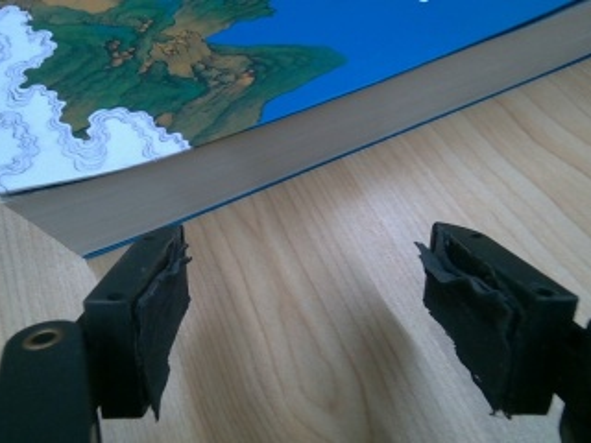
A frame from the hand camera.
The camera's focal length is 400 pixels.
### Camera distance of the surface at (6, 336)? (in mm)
About 108 millimeters.

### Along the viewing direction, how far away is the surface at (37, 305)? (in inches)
It's roughly 4.4 inches from the lens.

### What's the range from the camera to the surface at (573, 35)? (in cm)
I'd estimate 15.2 centimeters.

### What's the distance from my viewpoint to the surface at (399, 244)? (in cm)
Somewhere near 12.9 centimeters.

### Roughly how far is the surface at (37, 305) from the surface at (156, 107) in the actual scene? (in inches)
Best guess: 2.6 inches.

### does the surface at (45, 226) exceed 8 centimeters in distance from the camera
yes

